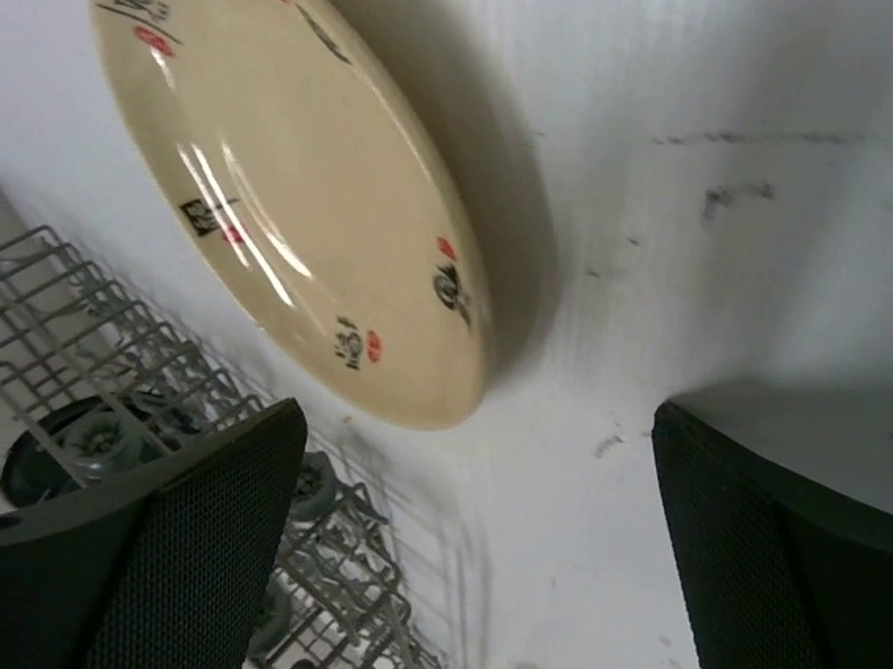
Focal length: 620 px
How should I move, left or right, to get my gripper in line with the cream plate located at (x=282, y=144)?
=> left
In the direction the gripper is pointing, how far off is the cream plate?
=> 7 centimeters
